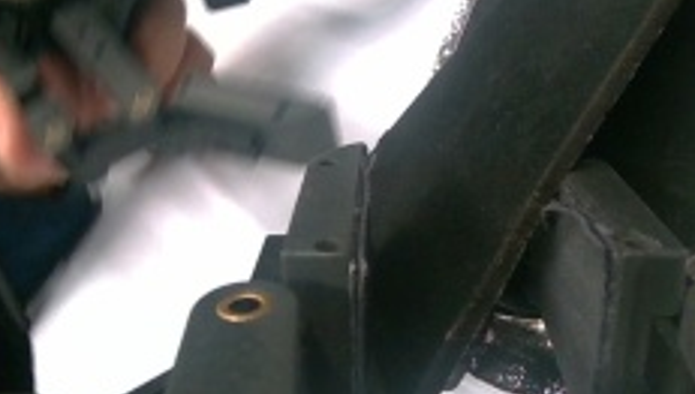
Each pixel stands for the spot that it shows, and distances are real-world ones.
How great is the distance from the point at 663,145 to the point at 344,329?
60 mm

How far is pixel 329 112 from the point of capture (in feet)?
0.518

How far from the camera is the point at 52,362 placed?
0.279m

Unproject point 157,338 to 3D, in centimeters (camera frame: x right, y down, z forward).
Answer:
(-6.4, 4.8, 23.0)

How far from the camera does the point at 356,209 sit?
0.267 feet

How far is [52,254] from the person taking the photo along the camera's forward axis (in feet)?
1.012

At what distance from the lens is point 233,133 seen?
16.8 cm

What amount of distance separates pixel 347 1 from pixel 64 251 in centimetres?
17.6

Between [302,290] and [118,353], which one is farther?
[118,353]

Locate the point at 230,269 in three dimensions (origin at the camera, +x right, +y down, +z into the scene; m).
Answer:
(-0.038, 0.023, 0.218)

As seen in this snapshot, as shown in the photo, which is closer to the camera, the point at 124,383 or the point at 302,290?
the point at 302,290

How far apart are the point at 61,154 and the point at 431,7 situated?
0.117m

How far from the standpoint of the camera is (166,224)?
267mm

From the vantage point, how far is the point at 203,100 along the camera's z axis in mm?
166

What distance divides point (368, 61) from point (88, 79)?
8.6 centimetres

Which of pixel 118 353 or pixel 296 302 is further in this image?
pixel 118 353

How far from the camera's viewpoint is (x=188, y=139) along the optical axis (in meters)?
0.176
